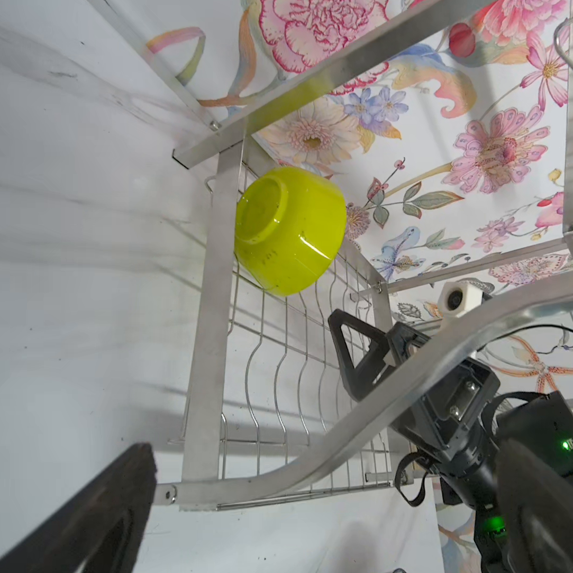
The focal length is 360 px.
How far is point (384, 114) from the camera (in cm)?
46.5
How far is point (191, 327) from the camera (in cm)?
30.5
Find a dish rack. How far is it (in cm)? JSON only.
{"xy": [276, 411], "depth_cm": 37.2}
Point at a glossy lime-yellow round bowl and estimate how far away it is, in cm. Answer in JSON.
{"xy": [291, 208], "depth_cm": 28.2}
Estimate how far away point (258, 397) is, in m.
0.356
